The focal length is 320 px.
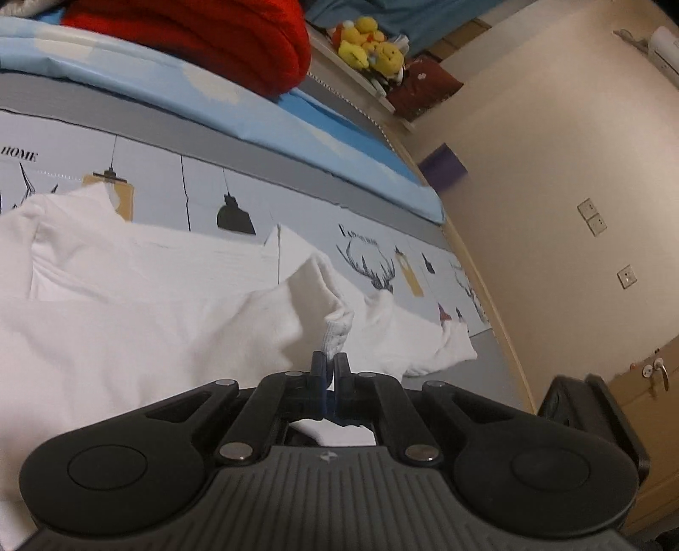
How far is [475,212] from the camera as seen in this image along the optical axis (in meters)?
1.51

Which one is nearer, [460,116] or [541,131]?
[541,131]

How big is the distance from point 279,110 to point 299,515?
0.73m

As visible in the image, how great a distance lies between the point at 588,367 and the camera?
106.2 cm

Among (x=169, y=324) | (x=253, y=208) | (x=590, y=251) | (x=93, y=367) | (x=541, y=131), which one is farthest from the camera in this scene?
(x=541, y=131)

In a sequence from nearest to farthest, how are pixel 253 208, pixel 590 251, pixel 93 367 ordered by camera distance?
1. pixel 93 367
2. pixel 253 208
3. pixel 590 251

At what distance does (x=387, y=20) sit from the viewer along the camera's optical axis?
5.010ft

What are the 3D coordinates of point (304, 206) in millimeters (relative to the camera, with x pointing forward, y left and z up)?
(536, 46, 134)

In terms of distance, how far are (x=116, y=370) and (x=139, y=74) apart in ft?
1.45

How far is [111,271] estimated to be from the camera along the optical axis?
22.8cm

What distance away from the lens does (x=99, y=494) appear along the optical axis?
0.121 ft

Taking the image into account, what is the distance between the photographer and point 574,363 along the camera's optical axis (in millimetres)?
1111

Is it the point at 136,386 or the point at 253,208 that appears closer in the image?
the point at 136,386

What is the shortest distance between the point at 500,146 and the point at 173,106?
163.6 centimetres

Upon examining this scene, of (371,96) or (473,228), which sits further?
(473,228)

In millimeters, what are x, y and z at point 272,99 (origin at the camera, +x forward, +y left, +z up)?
(685, 147, 463)

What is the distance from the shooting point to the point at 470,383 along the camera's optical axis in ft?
2.23

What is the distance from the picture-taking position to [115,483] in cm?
4.1

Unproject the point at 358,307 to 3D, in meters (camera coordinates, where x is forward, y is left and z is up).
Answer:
(0.492, -0.042, -0.038)

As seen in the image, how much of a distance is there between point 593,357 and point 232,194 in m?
1.57

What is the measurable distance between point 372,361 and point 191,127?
452 millimetres

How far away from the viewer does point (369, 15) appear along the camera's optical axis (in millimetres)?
1489

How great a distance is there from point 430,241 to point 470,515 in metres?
1.04
